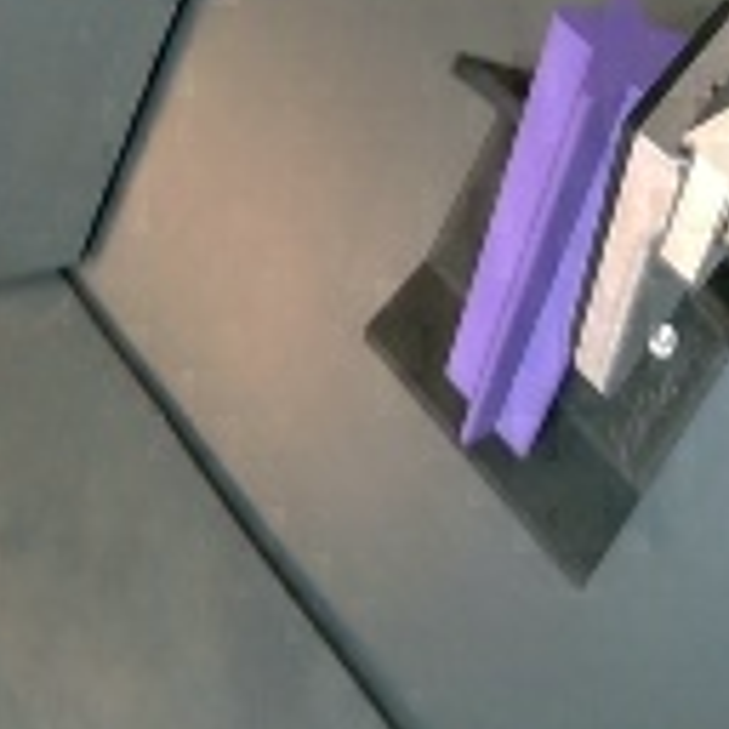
pixel 691,14 distance to camera: 0.341 meters
measured depth of pixel 105,122: 0.469 meters
sensor-to-pixel 264,509 distance: 0.468 meters
pixel 532,657 camera range: 0.407 meters
